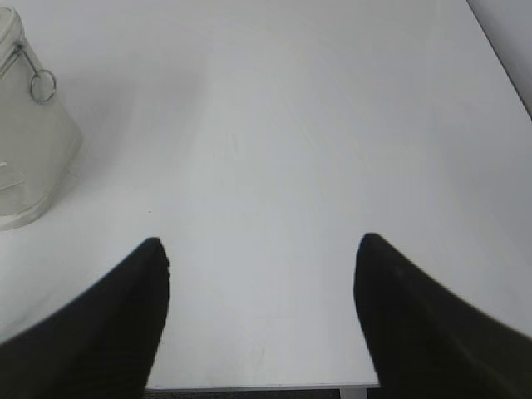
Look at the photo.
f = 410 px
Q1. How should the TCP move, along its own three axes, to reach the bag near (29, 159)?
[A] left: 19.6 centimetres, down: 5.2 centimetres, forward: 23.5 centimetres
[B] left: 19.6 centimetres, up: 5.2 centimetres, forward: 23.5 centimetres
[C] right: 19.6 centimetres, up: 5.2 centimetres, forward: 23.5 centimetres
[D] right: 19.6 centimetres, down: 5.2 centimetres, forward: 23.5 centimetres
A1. A

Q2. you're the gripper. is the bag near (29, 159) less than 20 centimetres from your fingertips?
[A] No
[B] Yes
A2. A

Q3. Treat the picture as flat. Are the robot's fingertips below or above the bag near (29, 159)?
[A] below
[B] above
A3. A

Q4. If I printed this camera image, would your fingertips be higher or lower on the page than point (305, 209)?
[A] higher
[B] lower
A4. B

